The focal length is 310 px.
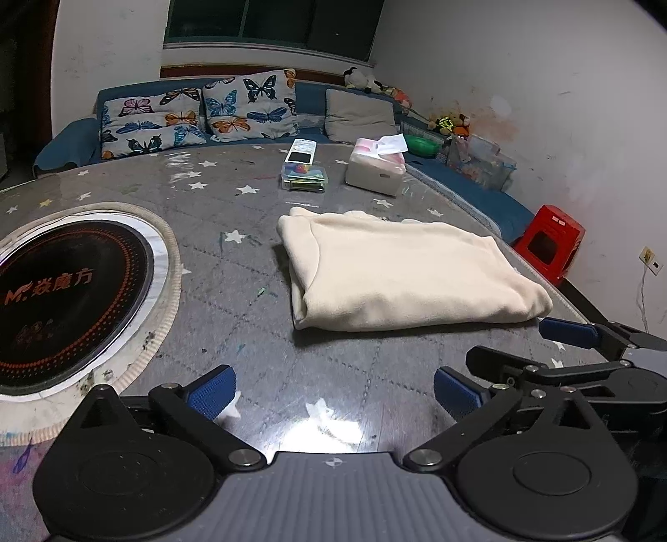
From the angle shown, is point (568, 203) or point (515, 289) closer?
point (515, 289)

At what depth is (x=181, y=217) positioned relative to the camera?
12.51 inches

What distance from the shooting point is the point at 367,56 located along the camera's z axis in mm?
2585

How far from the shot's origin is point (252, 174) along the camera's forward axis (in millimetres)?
436

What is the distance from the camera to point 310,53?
215.4 cm

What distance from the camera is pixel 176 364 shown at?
18.6 centimetres

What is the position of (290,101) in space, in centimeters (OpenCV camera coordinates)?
(-29.5, -127.0, 176.1)

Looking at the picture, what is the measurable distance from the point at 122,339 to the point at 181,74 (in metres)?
2.23

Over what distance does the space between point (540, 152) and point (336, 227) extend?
6.773 feet

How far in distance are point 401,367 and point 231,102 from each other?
6.362 feet

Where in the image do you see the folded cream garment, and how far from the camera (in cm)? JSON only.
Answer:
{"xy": [400, 271], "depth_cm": 26.5}

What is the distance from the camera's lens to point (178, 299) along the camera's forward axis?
9.02 inches

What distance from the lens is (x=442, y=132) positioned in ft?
6.67

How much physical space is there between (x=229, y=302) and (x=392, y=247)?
6.43 inches

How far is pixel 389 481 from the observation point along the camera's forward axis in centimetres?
5.3

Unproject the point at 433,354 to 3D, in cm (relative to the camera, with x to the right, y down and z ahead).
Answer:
(8.0, 5.0, 24.1)

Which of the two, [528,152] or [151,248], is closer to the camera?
[151,248]

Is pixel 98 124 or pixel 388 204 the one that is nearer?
pixel 388 204

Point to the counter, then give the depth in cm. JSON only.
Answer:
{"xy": [234, 292], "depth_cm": 24.8}
